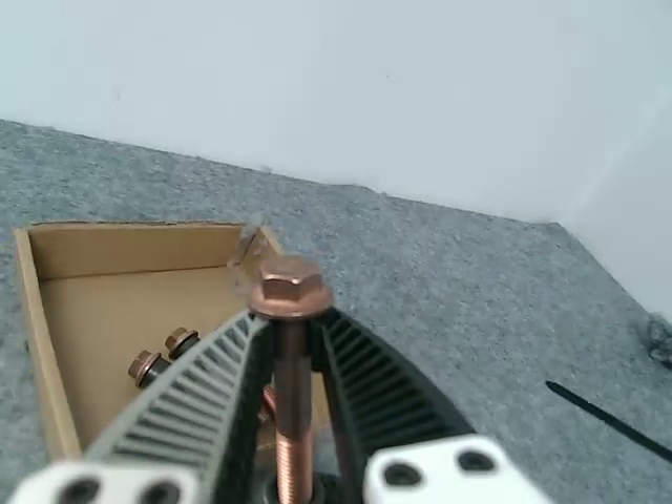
Query: Depth estimate for the copper bolt near (291,299), please. I need it in centimeters. Digits only.
Result: 12.0
Query: What's the distance to pixel (469,22) from the camera position? I need it in centimeters. Digits only.
Result: 51.3
Query: distance the copper bolt near (291,299) and pixel (658,442)
I need it in centimeters. Digits only.
Result: 50.5
Query: Give me the range from the camera to pixel (658,442). I need it in centimeters. Digits only.
Result: 46.3
Query: Who is nearer to the camera, pixel (459,438) or pixel (600,462)?
Result: pixel (459,438)
Query: Which of pixel (644,58) and pixel (161,33) is at the front, depth-wise?
Result: pixel (161,33)
Query: What distance separates pixel (448,355) from the camera? I need it in centimeters. Digits only.
Result: 43.3
